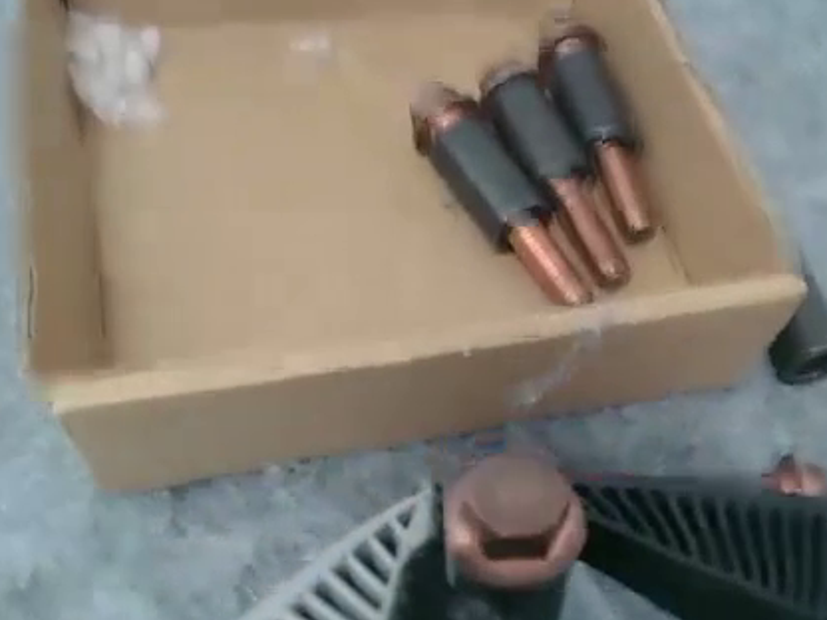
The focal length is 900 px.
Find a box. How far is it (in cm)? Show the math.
Pixel: (398, 392)
Edges: (19, 210), (758, 184)
Apparent size = √((758 - 19)² + (210 - 184)²) = 739 px
Real size ≈ 15.1 cm
Distance from the camera = focal length × real size / apparent size = 900 × 15.1 / 739 = 18.4 cm
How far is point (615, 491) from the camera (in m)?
0.143
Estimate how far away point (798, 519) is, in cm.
13.4
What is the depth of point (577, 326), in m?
0.175
